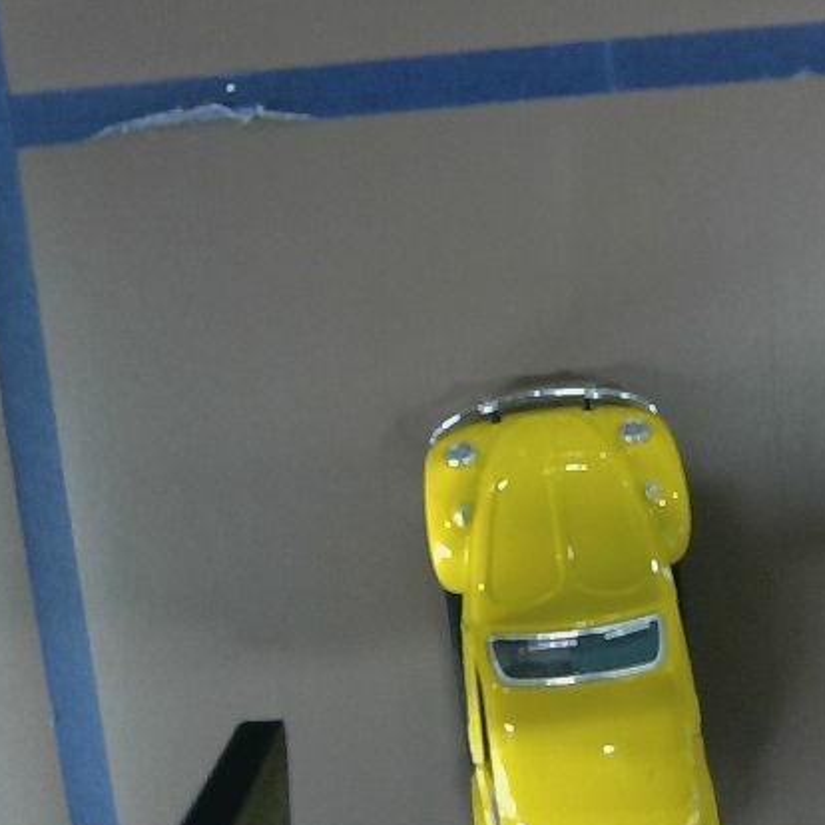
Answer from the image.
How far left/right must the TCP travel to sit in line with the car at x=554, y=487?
left: 0.2 centimetres
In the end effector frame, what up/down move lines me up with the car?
up: 4.5 centimetres
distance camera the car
roughly 15.5 centimetres
